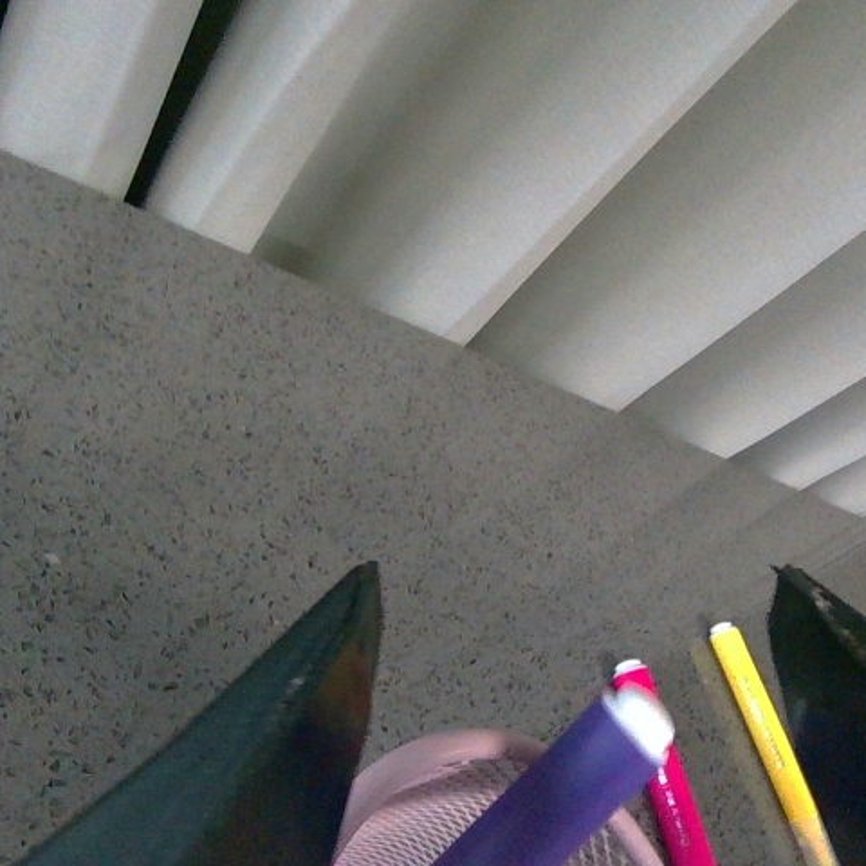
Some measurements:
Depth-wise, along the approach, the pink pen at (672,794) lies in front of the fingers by 10.4 centimeters.
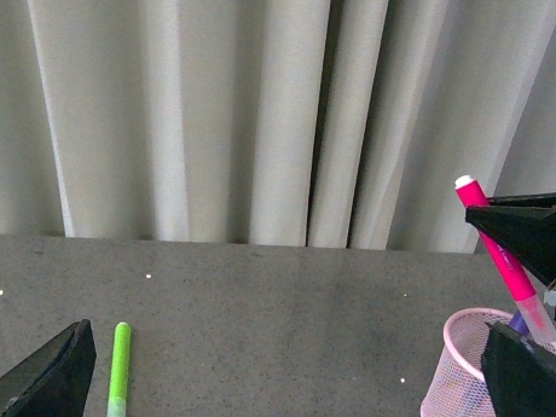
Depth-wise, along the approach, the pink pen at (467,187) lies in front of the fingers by 20.5 centimeters.
